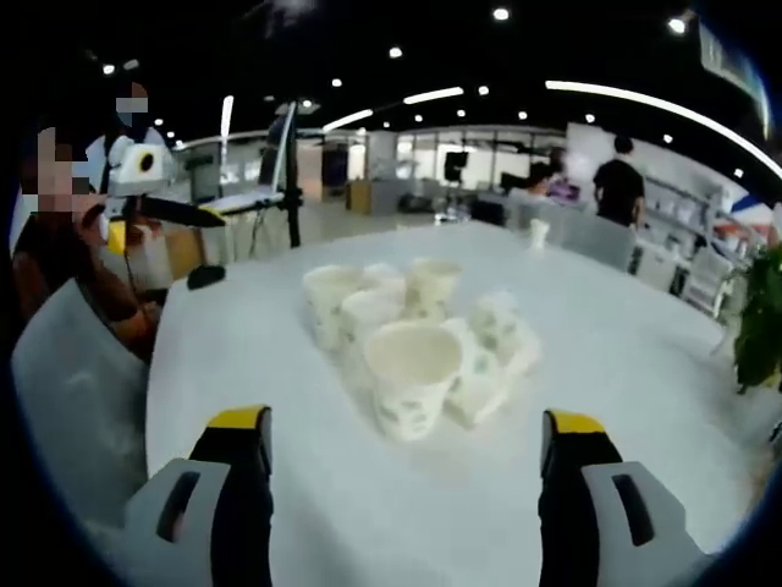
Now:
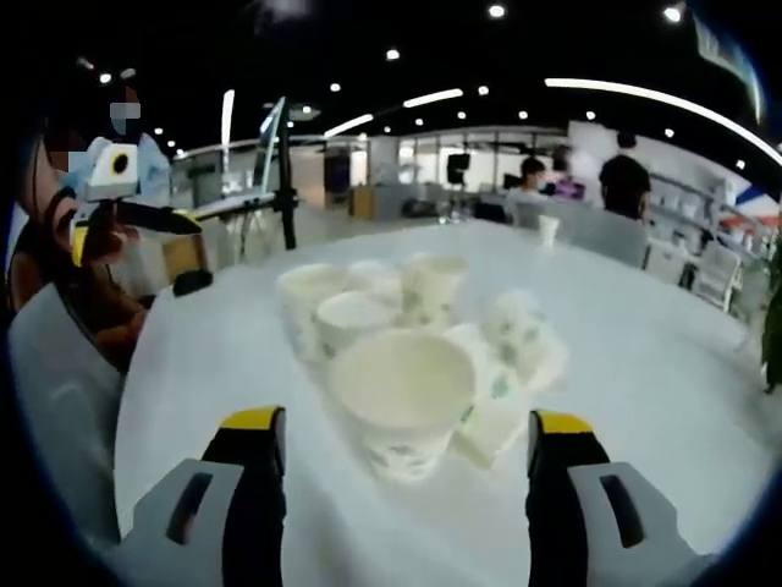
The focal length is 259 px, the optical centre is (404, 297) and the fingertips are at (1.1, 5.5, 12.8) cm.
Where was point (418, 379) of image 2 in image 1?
[420, 356]
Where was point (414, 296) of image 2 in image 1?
[416, 294]
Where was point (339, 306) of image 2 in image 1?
[358, 302]
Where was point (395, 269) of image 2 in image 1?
[399, 271]
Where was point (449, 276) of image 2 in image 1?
[444, 278]
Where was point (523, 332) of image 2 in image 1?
[503, 326]
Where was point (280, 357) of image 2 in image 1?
[297, 347]
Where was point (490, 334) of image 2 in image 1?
[476, 326]
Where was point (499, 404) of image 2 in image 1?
[480, 379]
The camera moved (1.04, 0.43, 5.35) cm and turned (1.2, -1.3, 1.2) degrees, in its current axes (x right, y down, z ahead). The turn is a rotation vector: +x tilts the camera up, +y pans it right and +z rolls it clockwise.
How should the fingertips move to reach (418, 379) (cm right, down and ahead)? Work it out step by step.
In image 1: (420, 356)
Lens distortion: small
With the camera's turn undone = (420, 356) rotated by (-1.2, 1.3, -1.2) degrees = (427, 361)
Shift in y = 361 - 379 = -18 px
Pixels from centre = 361 - 297 = 64 px
Depth = (focal length × move down - pixels from centre × move ahead) / shift = (259 × 0.43 - 64 × 5.35) / (-18) = (111.37 - 342.4) / (-18) = -231.03 / (-18) = 12.8 cm
Right of the camera = (x - centre x) × depth / focal length = (418 - 404) × 12.8 / 259 = 0.7 cm
Down from the camera = (y - centre y) × depth / focal length = (379 - 297) × 12.8 / 259 = 4.1 cm
Offset = (right, down, depth) - fingertips = (0.7, 4.1, 12.8) - (1.1, 5.5, 12.8) = (-0.4, -1.4, 0.0) cm
Would closing now pinch that exact spot? maybe
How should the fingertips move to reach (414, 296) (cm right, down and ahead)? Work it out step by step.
In image 1: (416, 294)
Lens distortion: small
With the camera's turn undone = (416, 294) rotated by (-1.2, 1.3, -1.2) degrees = (422, 299)
Shift in x = 422 - 414 = 8 px, too small to triangulate
Estimated depth ≈ 25.1 cm
Right of the camera = (x - centre x) × depth / focal length = (414 - 404) × 25.1 / 259 = 1.0 cm
Down from the camera = (y - centre y) × depth / focal length = (296 - 297) × 25.1 / 259 = -0.1 cm
Offset = (right, down, depth) - fingertips = (1.0, -0.1, 25.1) - (1.1, 5.5, 12.8) = (-0.1, -5.6, 12.3) cm
Would closing now pinch that exact spot? no
